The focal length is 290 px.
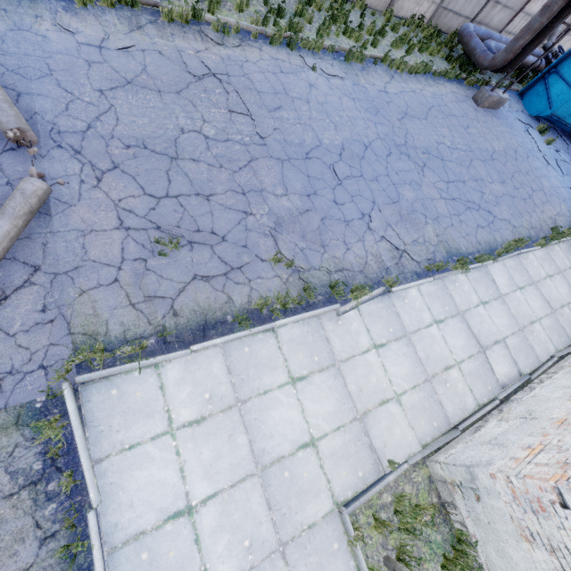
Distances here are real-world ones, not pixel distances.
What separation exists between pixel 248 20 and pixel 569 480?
493 inches

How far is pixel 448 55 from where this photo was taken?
13812 millimetres

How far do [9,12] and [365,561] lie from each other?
472 inches

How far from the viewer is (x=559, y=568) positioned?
371 centimetres

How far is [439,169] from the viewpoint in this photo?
31.8 feet

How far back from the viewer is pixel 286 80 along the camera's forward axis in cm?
847

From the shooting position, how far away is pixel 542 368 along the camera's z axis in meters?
7.38

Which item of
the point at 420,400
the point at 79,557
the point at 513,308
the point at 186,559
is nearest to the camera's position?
the point at 79,557

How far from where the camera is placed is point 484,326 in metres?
7.35

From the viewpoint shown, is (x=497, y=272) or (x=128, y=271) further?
(x=497, y=272)

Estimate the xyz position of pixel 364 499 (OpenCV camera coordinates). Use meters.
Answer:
(1.25, 3.39, 4.53)

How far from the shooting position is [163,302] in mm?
4730

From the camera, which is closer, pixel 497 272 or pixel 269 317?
pixel 269 317

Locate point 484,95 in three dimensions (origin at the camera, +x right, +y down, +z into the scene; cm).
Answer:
(894, -850, 1280)

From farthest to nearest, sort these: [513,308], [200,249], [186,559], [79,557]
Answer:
[513,308] > [200,249] > [186,559] > [79,557]

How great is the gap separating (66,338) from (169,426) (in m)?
1.92

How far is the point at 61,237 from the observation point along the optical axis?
454 centimetres

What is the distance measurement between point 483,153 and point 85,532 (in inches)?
609

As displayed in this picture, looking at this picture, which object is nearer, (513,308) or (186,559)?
(186,559)

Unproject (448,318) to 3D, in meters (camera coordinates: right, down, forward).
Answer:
(4.01, 0.80, 7.04)

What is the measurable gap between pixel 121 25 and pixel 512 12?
20720mm

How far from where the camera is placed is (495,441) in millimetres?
5090

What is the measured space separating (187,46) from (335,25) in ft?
22.7
